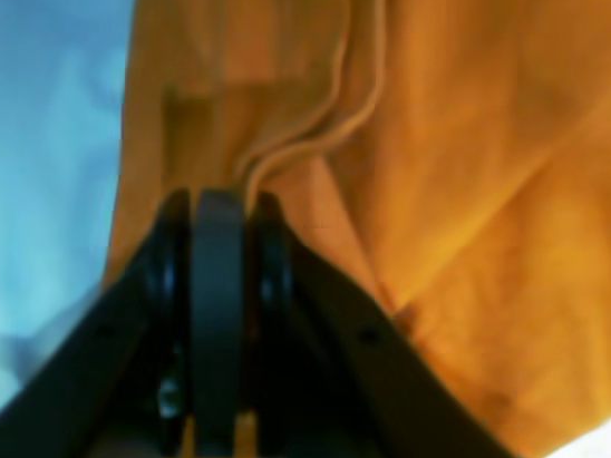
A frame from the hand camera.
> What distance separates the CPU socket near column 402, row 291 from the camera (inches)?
no CPU socket in this image
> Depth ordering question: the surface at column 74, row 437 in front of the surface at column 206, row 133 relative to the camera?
yes
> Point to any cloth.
column 578, row 167
